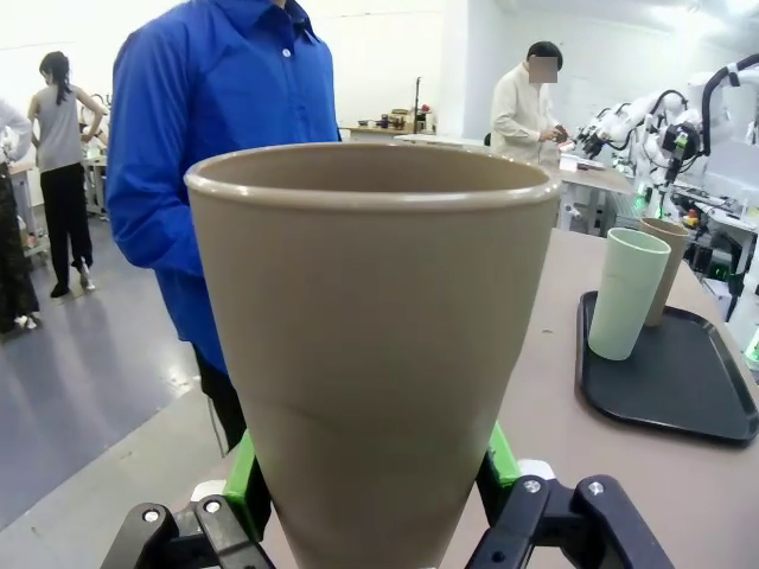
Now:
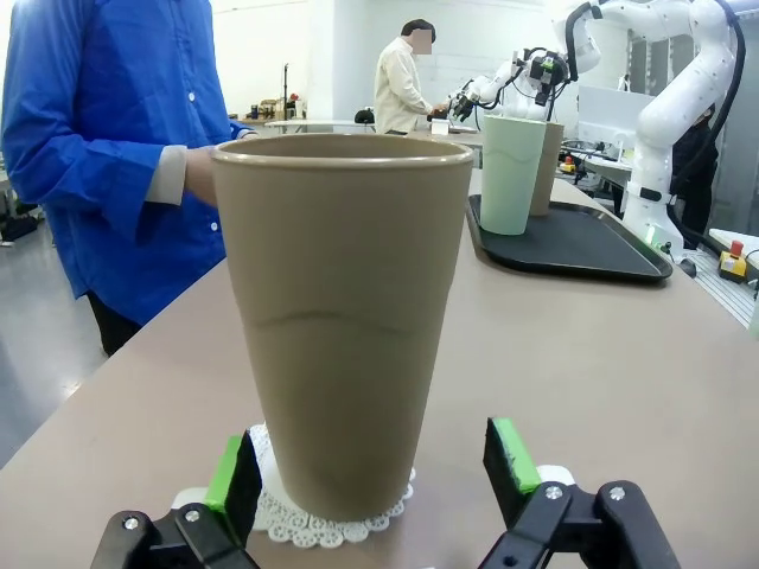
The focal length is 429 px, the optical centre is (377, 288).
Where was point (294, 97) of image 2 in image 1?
[425, 109]
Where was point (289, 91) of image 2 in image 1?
[421, 103]
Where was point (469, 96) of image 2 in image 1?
[599, 135]
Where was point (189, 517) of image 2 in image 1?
on the gripper
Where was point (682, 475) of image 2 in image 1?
out of view
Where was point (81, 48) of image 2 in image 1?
[186, 115]
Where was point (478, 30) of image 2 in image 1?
[611, 56]
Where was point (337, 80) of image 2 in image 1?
[468, 97]
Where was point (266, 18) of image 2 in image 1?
[399, 26]
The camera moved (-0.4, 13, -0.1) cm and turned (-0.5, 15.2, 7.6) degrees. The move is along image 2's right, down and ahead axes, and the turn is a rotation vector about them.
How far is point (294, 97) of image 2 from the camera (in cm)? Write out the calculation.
In image 1: (425, 109)
Lens distortion: too large to triangulate
Estimated depth ≈ 423.6 cm
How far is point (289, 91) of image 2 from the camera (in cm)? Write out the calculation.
In image 1: (421, 103)
Lens distortion: too large to triangulate
Estimated depth ≈ 436.8 cm
